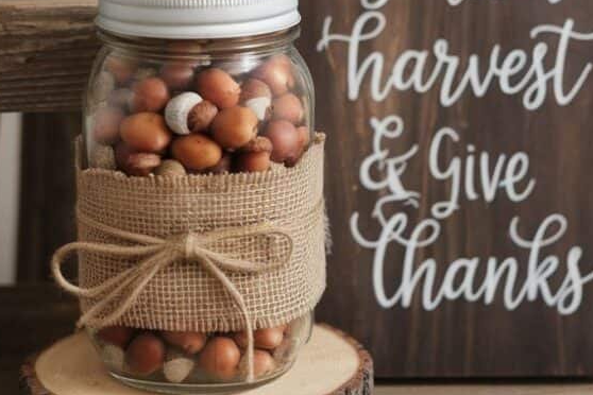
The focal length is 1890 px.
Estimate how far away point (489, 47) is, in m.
0.849
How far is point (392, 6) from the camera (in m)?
0.843
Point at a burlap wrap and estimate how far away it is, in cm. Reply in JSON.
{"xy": [204, 221], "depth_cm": 75.2}
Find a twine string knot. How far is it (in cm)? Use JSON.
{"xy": [164, 258], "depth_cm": 75.0}
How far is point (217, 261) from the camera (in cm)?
75.1
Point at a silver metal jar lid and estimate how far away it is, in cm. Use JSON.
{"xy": [197, 2], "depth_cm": 73.6}
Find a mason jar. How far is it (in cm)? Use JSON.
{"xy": [188, 123], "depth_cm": 74.2}
